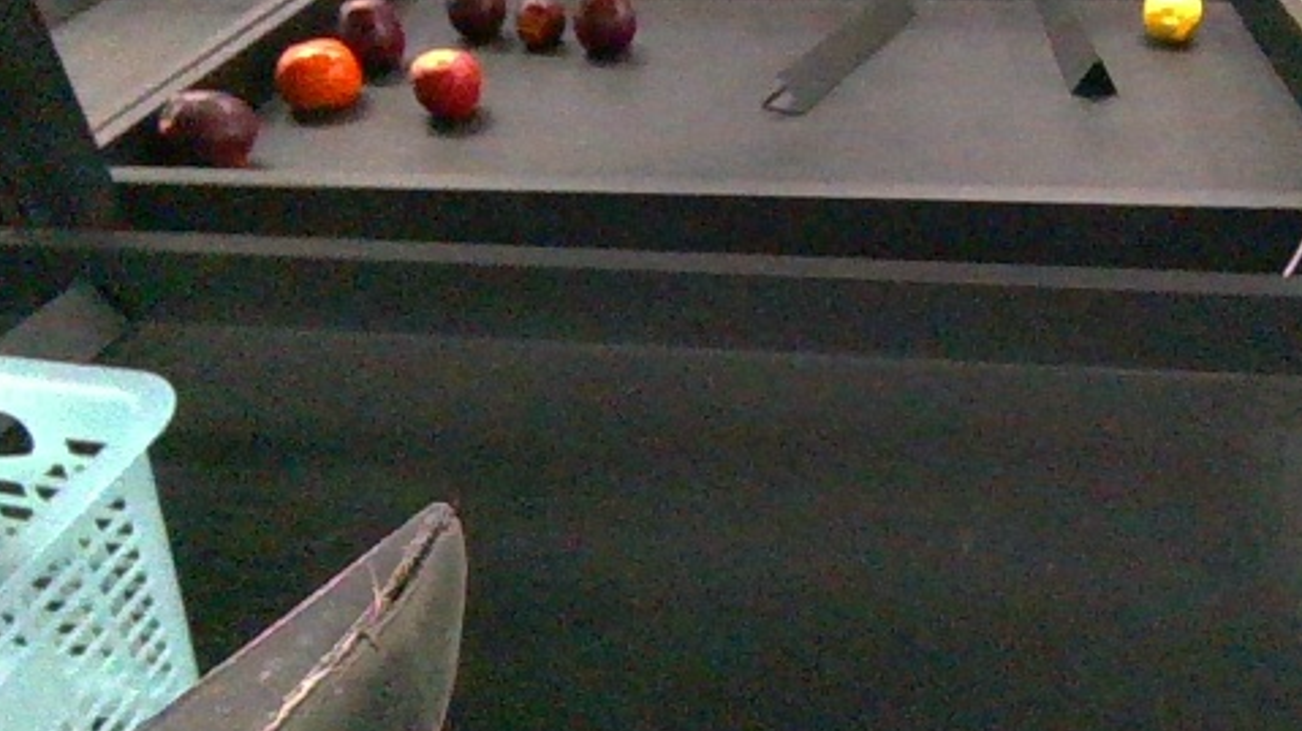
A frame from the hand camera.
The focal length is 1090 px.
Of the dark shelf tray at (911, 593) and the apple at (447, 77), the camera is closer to the dark shelf tray.
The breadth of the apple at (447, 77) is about 7cm.
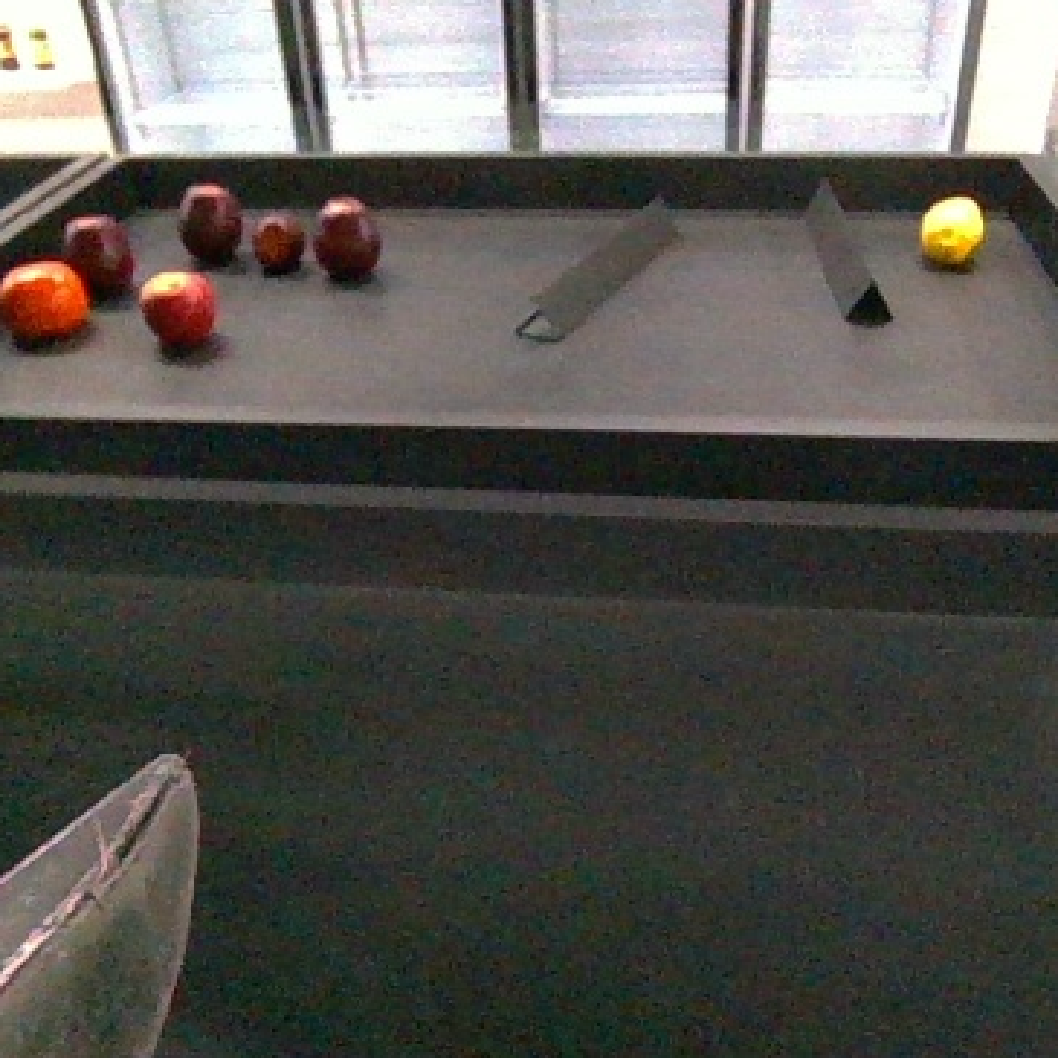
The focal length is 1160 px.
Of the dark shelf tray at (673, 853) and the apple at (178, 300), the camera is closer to the dark shelf tray.
